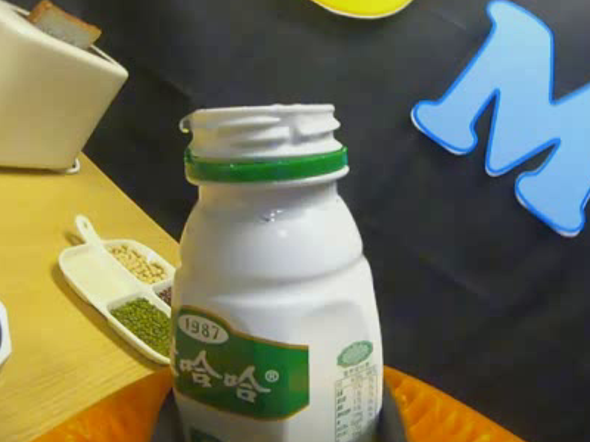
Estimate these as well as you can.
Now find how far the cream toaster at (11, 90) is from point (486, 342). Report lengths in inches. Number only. 36.1
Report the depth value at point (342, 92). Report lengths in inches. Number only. 33.2
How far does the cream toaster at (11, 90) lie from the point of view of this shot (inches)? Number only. 23.7
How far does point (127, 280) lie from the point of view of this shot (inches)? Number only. 19.5
